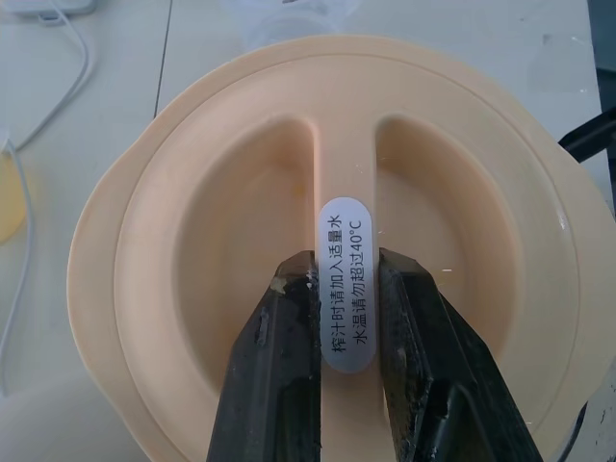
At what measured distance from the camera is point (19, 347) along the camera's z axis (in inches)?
11.90

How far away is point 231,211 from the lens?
114 mm

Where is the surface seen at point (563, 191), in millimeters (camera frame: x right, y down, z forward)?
(69, -11, 101)

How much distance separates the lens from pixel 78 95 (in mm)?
343

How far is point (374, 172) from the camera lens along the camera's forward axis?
98 millimetres

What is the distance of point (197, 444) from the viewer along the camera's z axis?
0.090 m

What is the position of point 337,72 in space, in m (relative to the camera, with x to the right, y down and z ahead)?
(0.009, -0.045, 0.107)

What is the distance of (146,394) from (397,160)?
0.305ft

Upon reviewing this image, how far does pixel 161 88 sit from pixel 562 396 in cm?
35.9

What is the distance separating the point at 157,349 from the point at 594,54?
1.335 ft

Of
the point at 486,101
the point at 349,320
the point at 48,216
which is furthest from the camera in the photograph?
the point at 48,216

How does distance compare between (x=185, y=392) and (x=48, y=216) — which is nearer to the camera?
(x=185, y=392)

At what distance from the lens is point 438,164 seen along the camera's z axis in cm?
10.9

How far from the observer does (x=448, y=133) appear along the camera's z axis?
0.340 feet

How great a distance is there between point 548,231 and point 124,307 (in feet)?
0.364

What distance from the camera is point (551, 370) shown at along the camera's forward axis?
95 millimetres

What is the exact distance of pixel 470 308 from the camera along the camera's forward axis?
0.109 metres

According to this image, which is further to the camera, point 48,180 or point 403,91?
point 48,180

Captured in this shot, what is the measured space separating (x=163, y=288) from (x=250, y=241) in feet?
0.097

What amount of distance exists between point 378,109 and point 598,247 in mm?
68

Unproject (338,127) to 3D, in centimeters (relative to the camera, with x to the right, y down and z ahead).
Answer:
(0.8, -2.8, 10.1)

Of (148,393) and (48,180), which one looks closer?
(148,393)

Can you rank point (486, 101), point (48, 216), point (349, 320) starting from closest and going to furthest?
point (349, 320)
point (486, 101)
point (48, 216)
